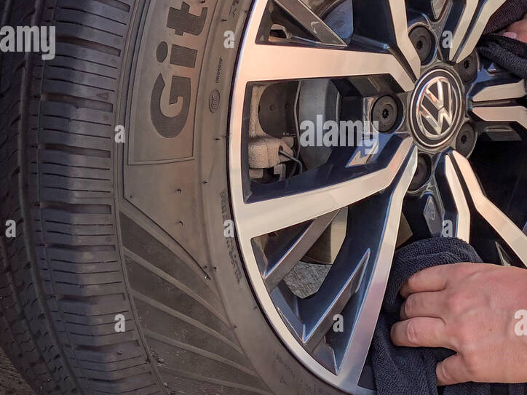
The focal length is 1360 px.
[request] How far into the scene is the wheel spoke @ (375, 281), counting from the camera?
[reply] 103.8cm.
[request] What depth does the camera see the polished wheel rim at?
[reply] 103.9cm.
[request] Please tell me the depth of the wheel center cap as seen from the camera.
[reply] 107.9cm.
